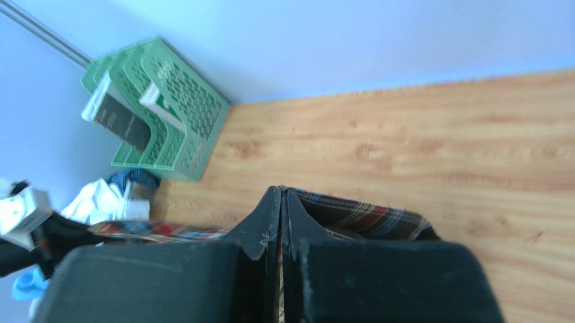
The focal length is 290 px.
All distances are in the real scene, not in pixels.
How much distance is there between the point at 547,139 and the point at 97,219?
94.2 centimetres

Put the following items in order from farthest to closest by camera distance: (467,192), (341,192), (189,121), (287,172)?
(189,121) > (287,172) > (341,192) > (467,192)

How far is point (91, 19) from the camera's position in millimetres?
706

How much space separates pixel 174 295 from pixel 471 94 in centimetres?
61.2

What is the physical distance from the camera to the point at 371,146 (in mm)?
571

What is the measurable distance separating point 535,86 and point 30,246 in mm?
780

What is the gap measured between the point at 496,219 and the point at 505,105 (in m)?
0.199

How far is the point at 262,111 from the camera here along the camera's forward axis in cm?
78.6

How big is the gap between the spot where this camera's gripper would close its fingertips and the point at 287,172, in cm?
49.8

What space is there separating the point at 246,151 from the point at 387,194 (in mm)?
374

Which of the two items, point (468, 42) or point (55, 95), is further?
point (55, 95)

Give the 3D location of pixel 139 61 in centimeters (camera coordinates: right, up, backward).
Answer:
(-35.4, 24.3, -70.7)

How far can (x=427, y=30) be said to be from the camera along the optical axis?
0.473m

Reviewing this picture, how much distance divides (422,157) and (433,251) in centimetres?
52.8

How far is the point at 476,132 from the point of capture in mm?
482

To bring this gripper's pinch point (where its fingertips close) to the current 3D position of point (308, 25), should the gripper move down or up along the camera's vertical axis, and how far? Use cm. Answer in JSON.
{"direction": "up", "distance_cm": 26.8}

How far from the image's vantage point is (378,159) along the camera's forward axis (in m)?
0.550

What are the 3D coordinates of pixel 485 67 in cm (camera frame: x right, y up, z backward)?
(35.7, 16.4, -50.7)

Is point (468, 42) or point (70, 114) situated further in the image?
point (70, 114)

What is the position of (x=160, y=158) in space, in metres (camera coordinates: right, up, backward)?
(-0.342, 0.006, -0.801)

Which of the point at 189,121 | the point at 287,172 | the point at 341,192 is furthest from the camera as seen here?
the point at 189,121

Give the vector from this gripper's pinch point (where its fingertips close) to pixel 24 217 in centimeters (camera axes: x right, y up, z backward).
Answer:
(-30.8, -5.1, -19.1)

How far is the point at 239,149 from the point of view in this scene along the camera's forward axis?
0.764 m

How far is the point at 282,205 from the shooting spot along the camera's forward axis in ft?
0.380

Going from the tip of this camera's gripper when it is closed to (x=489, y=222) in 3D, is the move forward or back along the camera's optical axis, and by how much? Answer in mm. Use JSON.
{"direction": "forward", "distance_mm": 267}

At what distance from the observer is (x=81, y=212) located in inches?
31.27
